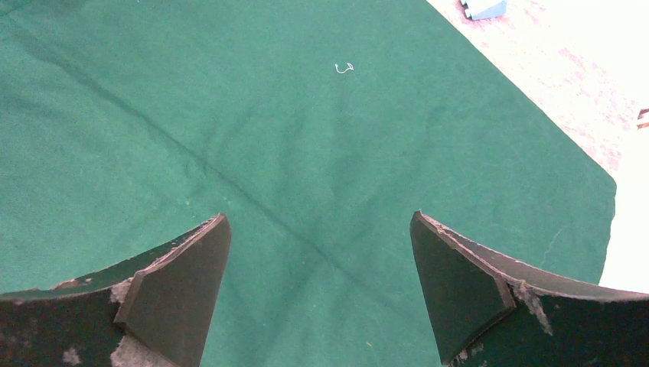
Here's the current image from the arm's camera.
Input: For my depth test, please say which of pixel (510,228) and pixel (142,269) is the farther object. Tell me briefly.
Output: I think pixel (510,228).
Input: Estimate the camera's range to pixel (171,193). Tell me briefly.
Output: Looks like 10.1 in.
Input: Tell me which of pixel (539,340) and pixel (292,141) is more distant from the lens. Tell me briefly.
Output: Pixel (292,141) is the more distant one.
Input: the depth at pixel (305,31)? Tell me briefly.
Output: It's 12.4 in away.
